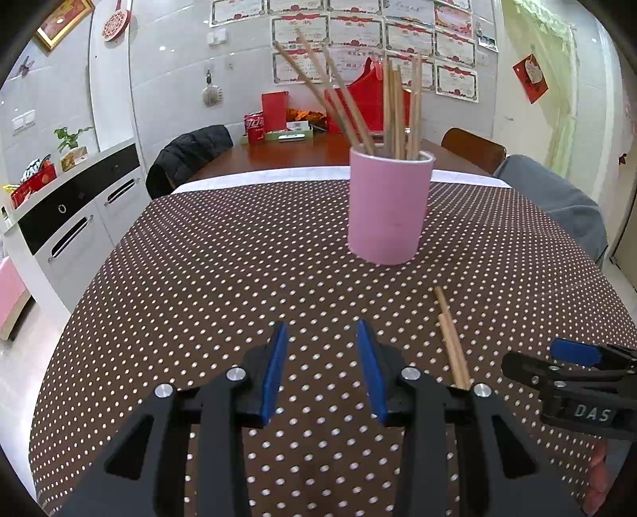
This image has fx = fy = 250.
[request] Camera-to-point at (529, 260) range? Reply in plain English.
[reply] Along the camera's viewing axis, the point at (529, 260) is 241 mm out.
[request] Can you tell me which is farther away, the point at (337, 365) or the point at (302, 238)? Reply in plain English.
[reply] Of the point at (337, 365) and the point at (302, 238), the one with the larger depth is the point at (302, 238).
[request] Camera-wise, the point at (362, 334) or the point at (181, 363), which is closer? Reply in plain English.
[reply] Of the point at (181, 363) and the point at (362, 334), the one nearer the lens is the point at (362, 334).
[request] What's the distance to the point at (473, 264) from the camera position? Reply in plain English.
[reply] The point at (473, 264) lies at roughly 240 mm from the camera.
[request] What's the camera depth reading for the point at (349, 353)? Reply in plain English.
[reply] Along the camera's viewing axis, the point at (349, 353) is 170 mm out.
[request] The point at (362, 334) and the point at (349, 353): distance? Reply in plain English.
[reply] The distance from the point at (362, 334) to the point at (349, 353) is 70 mm.
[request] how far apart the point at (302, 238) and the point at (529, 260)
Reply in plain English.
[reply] The distance of the point at (302, 238) from the point at (529, 260) is about 307 mm.
